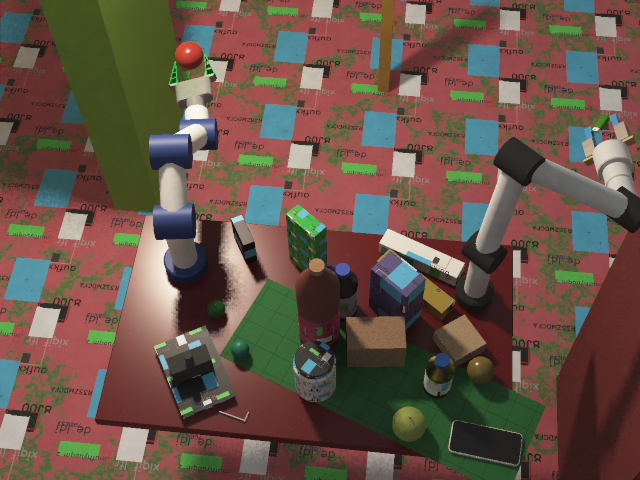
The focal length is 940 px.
Q: Looking at the jar, how wide is it in meters?
A: 0.08
Q: how wide would u say the box seen at (x=375, y=341) is
(Unit: meters)
A: 0.12
Q: Estimate the distance that separates the box seen at (x=375, y=341) and the ball seen at (x=240, y=349). (Unit: meters)
A: 0.29
